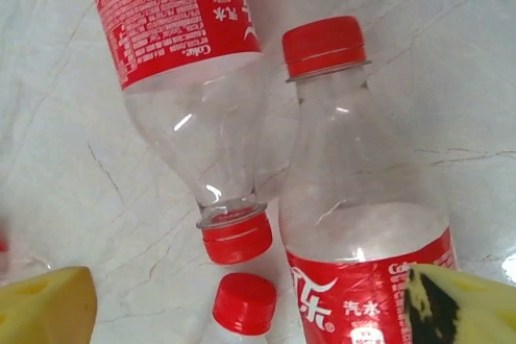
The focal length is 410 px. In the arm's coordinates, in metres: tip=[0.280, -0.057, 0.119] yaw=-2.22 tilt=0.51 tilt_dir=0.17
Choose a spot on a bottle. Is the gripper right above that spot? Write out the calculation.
Bottle: at (352, 253)
Spot straight below the gripper: (309, 213)
Error right in the image ≈ 0.016 m
Error up in the image ≈ -0.011 m
Image right, in the arm's axes = (cos(yaw), sin(yaw)) = (cos(-2.22), sin(-2.22)) = (-0.605, -0.797)
Image up, in the arm's axes = (-sin(yaw), cos(yaw)) = (0.797, -0.605)
Move = error right * image right + error up * image up = 0.016 * (-0.605, -0.797) + (-0.011) * (0.797, -0.605) = (-0.018, -0.006) m
Goal = tip + move = (0.280, -0.057) + (-0.018, -0.006) = (0.262, -0.063) m
Length of the move = sqrt((-0.018)^2 + (-0.006)^2) = 0.019 m
Lined up (within 0.02 m)? 0.019 < 0.02, so yes
